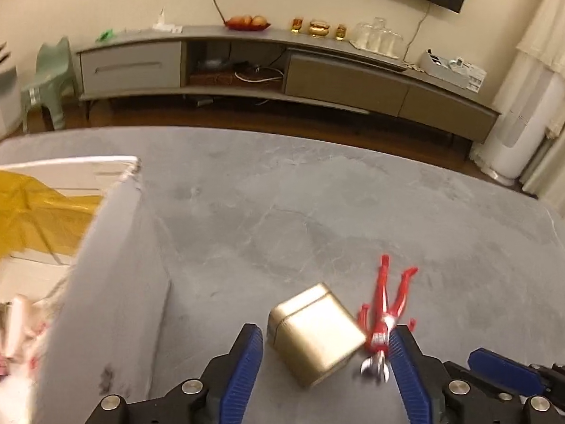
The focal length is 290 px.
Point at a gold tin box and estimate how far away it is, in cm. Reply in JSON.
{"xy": [315, 334], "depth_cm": 17.5}
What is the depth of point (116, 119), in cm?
113.3
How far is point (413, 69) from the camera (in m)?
1.283
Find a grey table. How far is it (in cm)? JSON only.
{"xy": [373, 200], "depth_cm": 35.2}
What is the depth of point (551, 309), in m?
0.312
